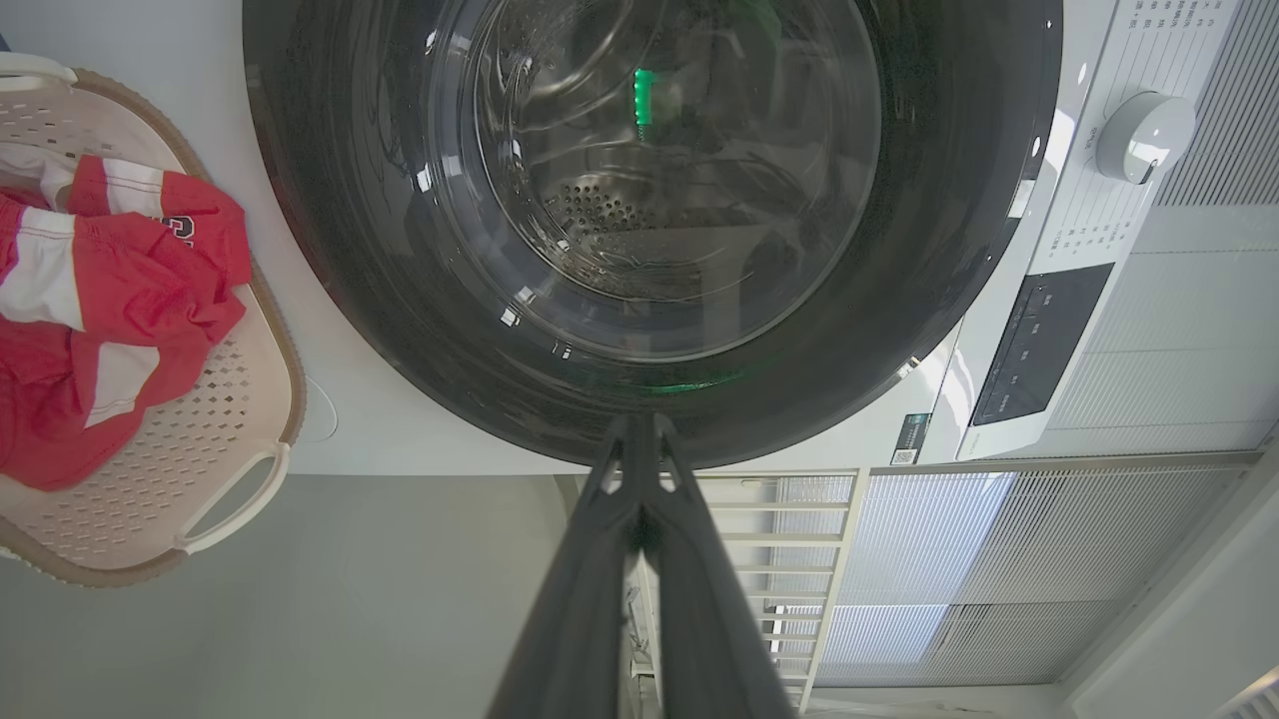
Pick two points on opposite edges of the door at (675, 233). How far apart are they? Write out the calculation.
Actual size ≈ 48.1 cm
Edges: (294, 233), (998, 233)
Size in the image = 998 - 294 = 704 px
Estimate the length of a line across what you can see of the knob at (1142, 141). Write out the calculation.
Actual size ≈ 5.7 cm
Edges: (1129, 182), (1159, 93)
Size in the image = sqrt((1159 - 1129)^2 + (182 - 93)^2) = 94 px
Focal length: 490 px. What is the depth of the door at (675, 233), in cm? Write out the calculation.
Depth = focal length * actual size / size in the image = 490 * 48.1 / 704 = 33.5 cm
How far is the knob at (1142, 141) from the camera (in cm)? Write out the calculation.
Depth = focal length * actual size / size in the image = 490 * 5.7 / 94 = 29.7 cm
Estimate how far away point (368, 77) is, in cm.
29.5
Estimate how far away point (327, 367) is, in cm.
46.5
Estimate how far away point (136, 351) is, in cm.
33.6
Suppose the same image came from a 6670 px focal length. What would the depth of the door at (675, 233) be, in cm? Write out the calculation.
Depth = focal length * actual size / size in the image = 6670 * 48.1 / 704 = 455.7 cm
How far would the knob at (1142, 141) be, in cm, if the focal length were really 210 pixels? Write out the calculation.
Depth = focal length * actual size / size in the image = 210 * 5.7 / 94 = 12.7 cm
